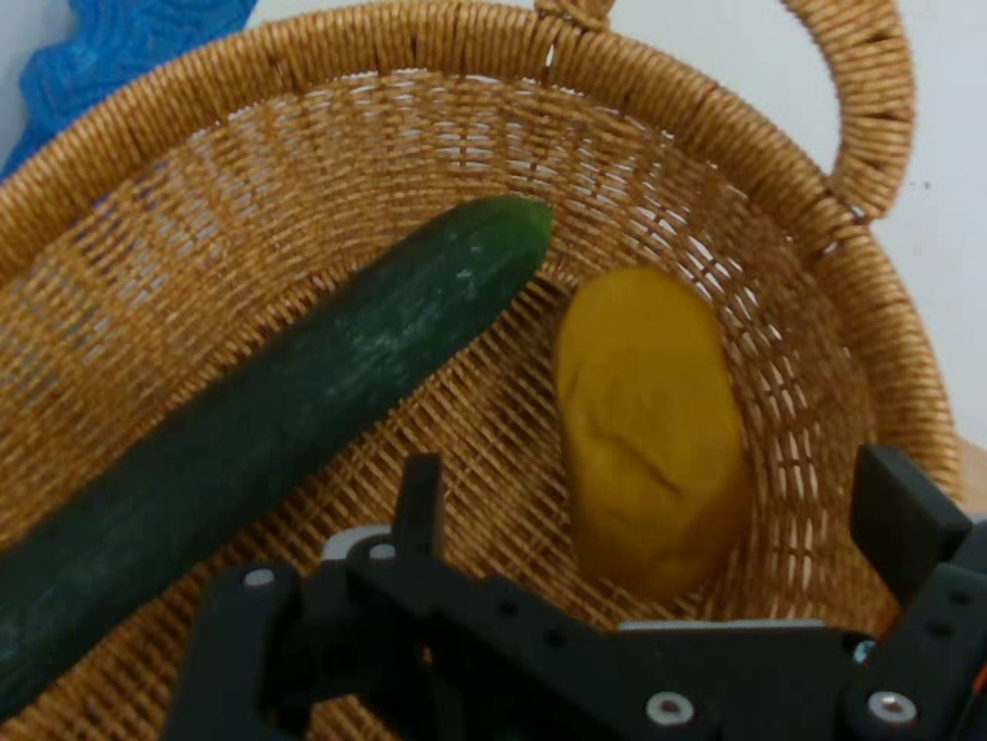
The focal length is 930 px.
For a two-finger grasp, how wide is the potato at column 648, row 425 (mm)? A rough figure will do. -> 46 mm
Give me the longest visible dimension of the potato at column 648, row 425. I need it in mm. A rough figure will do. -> 91 mm
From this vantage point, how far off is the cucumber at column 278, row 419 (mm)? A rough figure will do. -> 259 mm
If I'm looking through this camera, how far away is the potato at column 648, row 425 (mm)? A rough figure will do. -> 237 mm
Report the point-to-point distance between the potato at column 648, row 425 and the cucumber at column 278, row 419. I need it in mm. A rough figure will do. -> 102 mm
